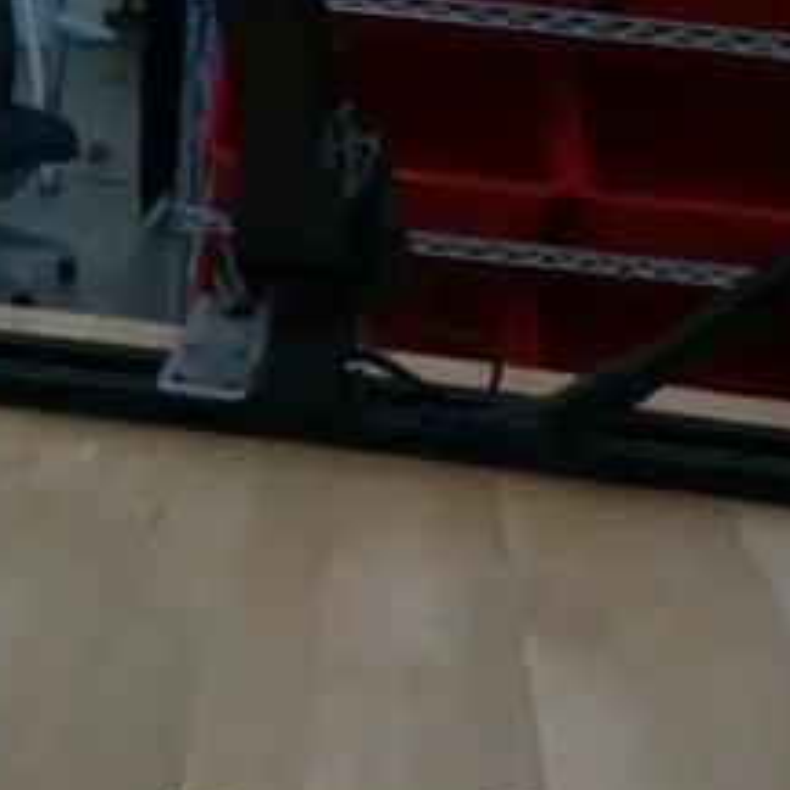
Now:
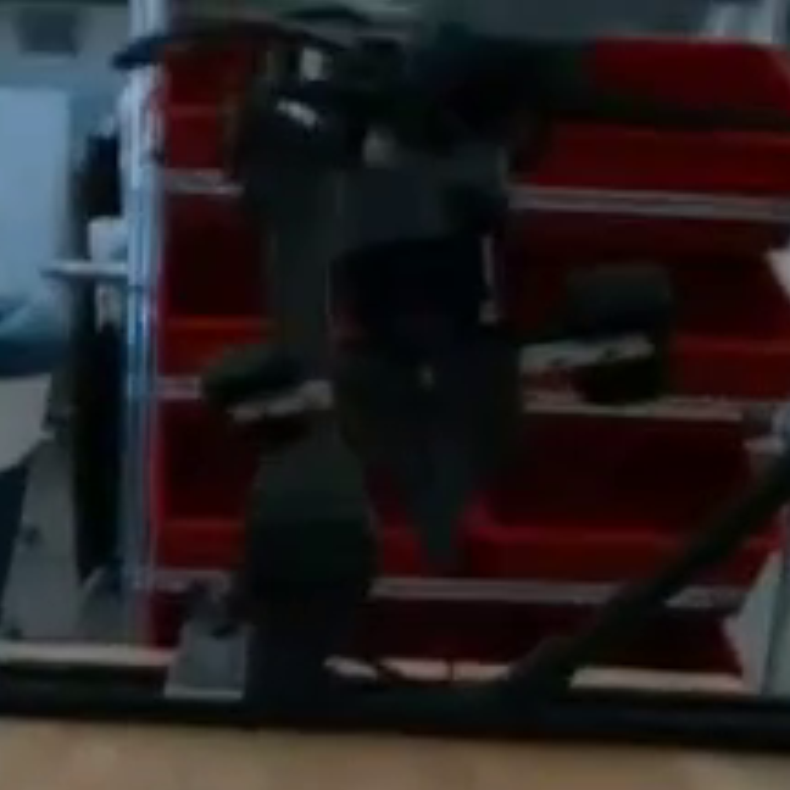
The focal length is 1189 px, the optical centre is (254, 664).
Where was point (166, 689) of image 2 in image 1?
[160, 380]
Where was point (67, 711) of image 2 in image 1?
[47, 400]
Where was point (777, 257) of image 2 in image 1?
out of view
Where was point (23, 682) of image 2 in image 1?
out of view
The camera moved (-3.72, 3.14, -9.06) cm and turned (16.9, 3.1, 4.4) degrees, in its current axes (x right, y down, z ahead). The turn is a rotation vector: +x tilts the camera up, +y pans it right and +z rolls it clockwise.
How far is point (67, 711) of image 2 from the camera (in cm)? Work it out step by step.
Match in image 1: (47, 400)
Lens distortion: small
With the camera's turn undone = (47, 400) rotated by (-16.9, -3.1, -4.4) degrees = (-22, 773)
Disparity in x = -22 − 67 = -89 px
Pixels from centre = -22 − 254 = -276 px
Depth = (focal length × move right − pixels from centre × move ahead) ÷ disparity = (1189 × (-3.72) − (-276) × (-9.06)) ÷ (-89) = (-4423.08 − 2500.56) ÷ (-89) = -6923.64 ÷ (-89) = 77.8 cm
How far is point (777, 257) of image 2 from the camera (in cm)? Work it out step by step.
Match in image 1: out of view, so can't triangulate
Depth by eye ≈ 214.8 cm
